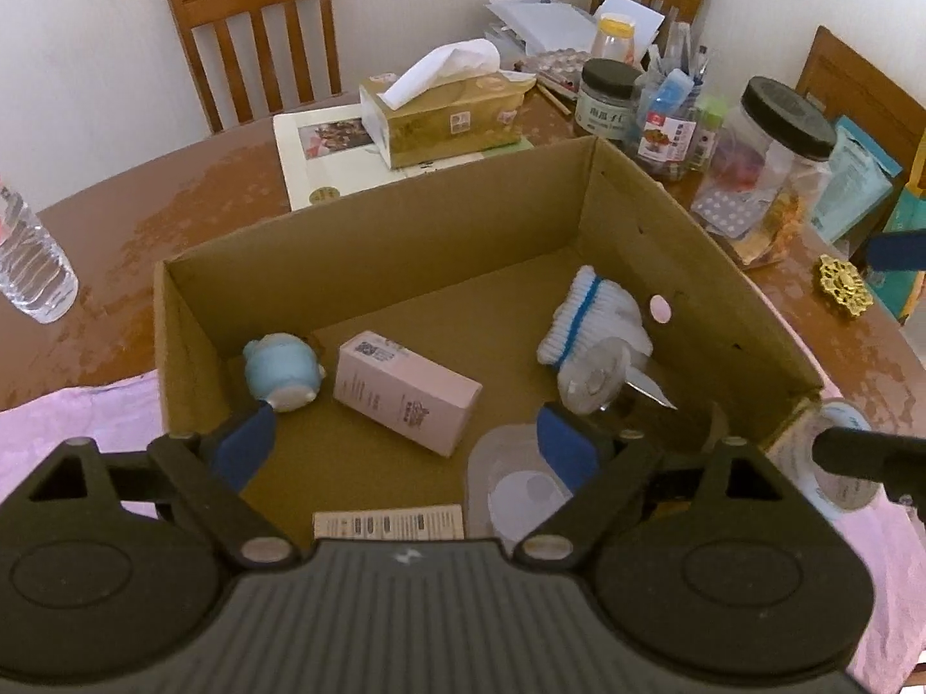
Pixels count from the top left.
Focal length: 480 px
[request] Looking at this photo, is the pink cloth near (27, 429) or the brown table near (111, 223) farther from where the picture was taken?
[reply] the brown table
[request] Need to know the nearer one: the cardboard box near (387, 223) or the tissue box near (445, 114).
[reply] the cardboard box
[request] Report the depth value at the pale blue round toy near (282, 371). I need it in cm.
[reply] approximately 25.1 centimeters
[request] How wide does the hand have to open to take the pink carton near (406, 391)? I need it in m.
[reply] approximately 0.044 meters
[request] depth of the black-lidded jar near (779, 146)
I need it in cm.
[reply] approximately 25.7 centimeters
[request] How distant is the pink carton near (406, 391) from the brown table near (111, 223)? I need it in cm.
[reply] approximately 36.4 centimeters
